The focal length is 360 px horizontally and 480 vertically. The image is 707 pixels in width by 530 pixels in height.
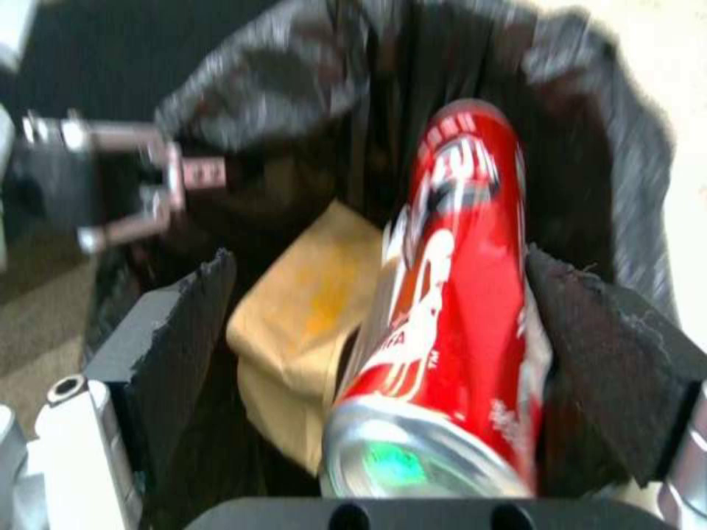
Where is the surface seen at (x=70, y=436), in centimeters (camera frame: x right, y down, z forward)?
(-4.9, 2.2, 6.1)

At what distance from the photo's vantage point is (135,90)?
40.2 centimetres

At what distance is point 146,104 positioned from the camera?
415 millimetres

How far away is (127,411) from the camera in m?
0.070

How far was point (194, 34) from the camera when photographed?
0.404 meters

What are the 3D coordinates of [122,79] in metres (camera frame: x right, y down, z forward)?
(-0.258, -0.153, 0.391)

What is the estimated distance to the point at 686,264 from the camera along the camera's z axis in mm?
498

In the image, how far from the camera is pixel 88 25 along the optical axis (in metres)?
0.360

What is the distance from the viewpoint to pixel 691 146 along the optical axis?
0.603 meters

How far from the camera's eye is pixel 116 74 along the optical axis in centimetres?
38.6

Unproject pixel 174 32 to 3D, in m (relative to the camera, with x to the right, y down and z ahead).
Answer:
(-0.202, -0.193, 0.394)

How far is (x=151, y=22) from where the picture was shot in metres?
0.381
